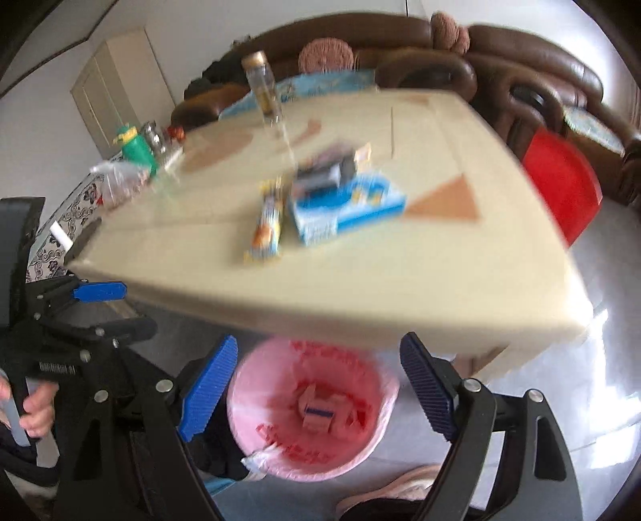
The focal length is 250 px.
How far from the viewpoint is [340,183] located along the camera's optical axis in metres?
0.24

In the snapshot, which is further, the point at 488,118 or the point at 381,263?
the point at 488,118

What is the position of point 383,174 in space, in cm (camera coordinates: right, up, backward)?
(8.8, 12.9, -30.2)

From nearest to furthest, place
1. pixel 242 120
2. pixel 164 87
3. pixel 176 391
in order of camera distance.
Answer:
pixel 176 391
pixel 242 120
pixel 164 87

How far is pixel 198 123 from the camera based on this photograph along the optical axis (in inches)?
50.77

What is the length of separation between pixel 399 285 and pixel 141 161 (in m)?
0.80

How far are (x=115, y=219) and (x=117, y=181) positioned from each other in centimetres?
13.5

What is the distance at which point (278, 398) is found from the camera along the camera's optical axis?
0.47 m

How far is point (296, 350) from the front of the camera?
442mm

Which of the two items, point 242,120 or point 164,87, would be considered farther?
point 164,87

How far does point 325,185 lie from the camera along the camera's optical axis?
23.2cm

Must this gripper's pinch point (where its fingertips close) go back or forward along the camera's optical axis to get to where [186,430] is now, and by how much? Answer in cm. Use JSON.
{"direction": "back", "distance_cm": 7.1}

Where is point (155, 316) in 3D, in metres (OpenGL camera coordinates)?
(-0.700, -0.199, -0.885)

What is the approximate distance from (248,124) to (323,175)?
57.5 centimetres

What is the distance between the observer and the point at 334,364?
47.4 centimetres

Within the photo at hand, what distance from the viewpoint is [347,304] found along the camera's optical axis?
0.650 feet

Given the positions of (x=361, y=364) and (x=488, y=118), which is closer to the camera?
(x=361, y=364)

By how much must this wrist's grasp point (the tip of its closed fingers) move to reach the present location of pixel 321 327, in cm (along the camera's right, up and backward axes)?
(0.2, -1.2, -8.0)

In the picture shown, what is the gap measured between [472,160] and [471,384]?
35.3 centimetres

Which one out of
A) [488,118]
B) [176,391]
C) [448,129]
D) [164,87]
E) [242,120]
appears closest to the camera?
[176,391]

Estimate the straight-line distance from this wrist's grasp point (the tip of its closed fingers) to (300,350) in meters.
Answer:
0.34

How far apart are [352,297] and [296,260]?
0.07 m

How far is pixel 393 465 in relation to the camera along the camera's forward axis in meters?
0.42

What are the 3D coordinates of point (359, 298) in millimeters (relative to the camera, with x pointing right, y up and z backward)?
(34, -23, -199)

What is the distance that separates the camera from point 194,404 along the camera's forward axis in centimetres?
6.8

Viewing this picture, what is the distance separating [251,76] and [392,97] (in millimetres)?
393

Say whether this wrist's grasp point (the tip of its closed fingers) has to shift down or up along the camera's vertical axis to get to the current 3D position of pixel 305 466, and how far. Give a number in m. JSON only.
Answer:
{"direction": "down", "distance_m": 0.276}
